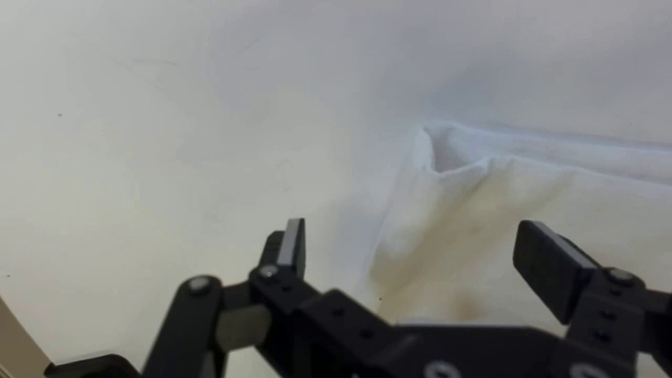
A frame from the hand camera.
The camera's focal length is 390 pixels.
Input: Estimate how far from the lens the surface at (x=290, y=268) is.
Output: 0.121 m.
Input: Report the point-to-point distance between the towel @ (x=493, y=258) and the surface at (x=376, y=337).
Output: 0.150 m.
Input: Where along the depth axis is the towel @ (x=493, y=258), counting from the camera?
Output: 0.212 m.
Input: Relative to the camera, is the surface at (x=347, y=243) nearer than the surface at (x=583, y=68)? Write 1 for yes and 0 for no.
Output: 0
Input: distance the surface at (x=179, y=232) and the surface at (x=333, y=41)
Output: 0.153 m.
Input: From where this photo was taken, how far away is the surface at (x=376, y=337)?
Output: 0.083 m.
